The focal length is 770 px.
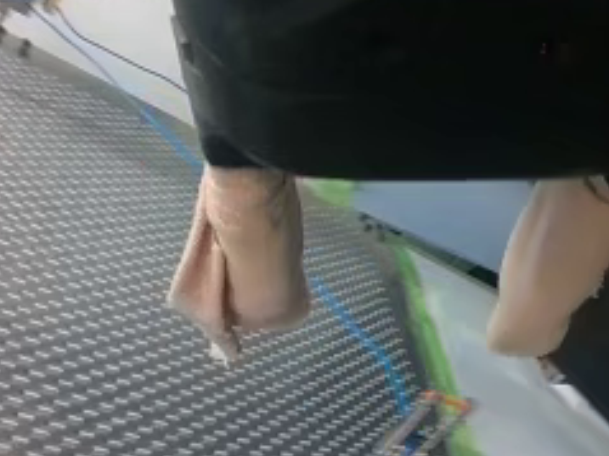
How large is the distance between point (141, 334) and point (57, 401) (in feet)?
0.366

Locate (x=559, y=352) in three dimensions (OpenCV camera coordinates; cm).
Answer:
(39.0, 19.1, 115.7)

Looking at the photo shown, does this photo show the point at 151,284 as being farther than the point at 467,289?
No

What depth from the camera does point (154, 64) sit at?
4.690ft

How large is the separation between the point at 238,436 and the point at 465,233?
0.759 m

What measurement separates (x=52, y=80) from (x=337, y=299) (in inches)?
16.16

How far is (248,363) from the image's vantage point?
0.681 metres

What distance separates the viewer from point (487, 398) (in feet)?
2.932

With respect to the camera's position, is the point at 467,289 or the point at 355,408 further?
the point at 467,289

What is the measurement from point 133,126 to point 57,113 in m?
0.100

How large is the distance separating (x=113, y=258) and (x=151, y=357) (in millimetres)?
121

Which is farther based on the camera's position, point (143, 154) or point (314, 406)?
point (143, 154)

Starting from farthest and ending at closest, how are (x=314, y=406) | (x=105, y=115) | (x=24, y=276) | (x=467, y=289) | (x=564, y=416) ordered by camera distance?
(x=467, y=289) > (x=564, y=416) > (x=105, y=115) > (x=314, y=406) > (x=24, y=276)

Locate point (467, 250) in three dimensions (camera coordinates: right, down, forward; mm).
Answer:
(259, 36, 1213)

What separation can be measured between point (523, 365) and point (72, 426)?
70.6cm

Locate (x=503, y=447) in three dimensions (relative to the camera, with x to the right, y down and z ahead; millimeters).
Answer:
(215, 238, 821)

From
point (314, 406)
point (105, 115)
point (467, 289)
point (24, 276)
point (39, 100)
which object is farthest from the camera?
point (467, 289)

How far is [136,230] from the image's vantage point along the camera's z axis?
29.71 inches

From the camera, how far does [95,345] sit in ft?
1.939

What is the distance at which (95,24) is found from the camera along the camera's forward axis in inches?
54.40

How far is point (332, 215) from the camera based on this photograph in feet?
3.516

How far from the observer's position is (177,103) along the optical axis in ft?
3.533

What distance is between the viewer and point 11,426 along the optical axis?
490 millimetres
